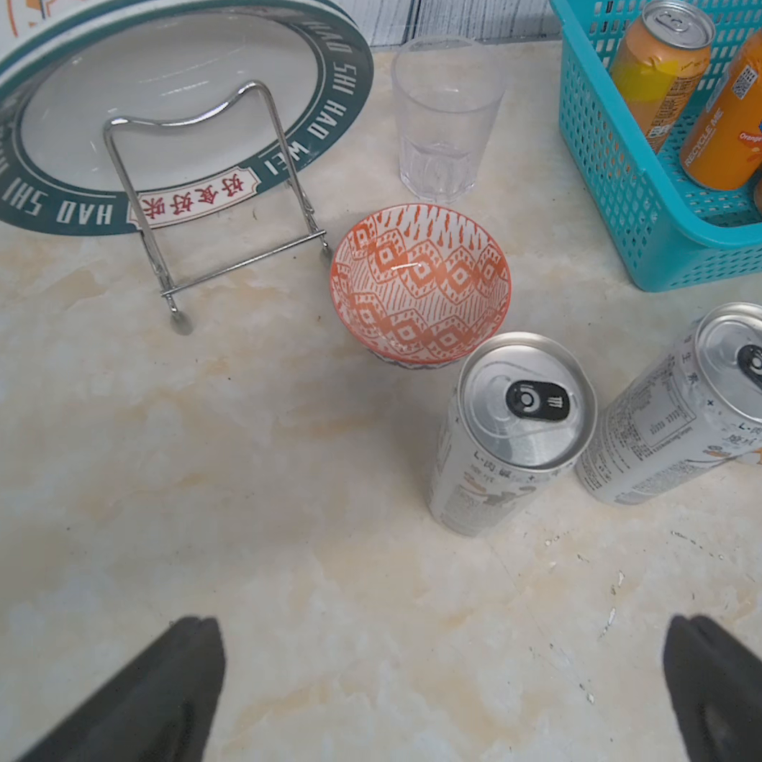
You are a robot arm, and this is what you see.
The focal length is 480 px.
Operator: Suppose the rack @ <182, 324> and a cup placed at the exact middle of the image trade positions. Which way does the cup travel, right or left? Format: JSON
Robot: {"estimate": "left"}
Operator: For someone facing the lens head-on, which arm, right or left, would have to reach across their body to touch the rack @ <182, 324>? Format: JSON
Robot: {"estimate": "left"}
